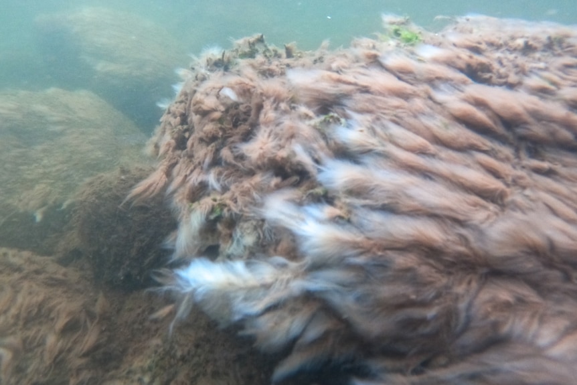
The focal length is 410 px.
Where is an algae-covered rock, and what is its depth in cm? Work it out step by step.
Location: (112, 57)
Edge pixels: (35, 23), (171, 84)
Apparent size = sqrt((171 - 35)^2 + (84 - 23)^2) = 149 px
Physical size: about 30.0 cm
Depth = focal length * physical size / apparent size = 410 * 30.0 / 149 = 82.6 cm
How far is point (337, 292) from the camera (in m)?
0.208
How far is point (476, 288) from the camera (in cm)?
20.4
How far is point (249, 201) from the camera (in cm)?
22.6
